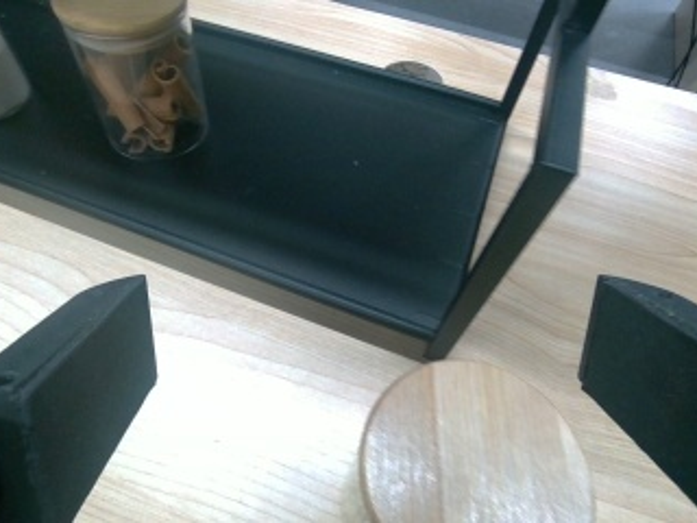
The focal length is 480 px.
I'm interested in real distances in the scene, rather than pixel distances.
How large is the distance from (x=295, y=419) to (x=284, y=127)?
19.1 centimetres

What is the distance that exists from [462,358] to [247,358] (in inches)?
4.38

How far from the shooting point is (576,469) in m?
0.140

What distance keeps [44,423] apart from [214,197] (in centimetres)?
23.1

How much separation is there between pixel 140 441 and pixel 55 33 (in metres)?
0.328

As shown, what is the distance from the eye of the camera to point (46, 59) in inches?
13.35

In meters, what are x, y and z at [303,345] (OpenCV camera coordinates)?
(-0.023, 0.044, 0.245)

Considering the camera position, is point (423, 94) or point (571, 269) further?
point (423, 94)

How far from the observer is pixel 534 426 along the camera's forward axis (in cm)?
14.5

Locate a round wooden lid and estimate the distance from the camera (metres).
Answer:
(478, 445), 0.141 metres

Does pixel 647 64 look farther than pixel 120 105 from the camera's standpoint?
Yes

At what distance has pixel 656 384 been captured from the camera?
8.0 centimetres

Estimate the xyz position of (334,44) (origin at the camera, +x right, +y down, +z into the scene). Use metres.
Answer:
(-0.012, -0.184, 0.400)

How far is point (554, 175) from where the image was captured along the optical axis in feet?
0.430

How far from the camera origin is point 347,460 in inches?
8.49

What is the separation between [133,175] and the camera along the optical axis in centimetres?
28.3

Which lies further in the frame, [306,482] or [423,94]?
[423,94]

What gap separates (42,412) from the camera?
0.191ft
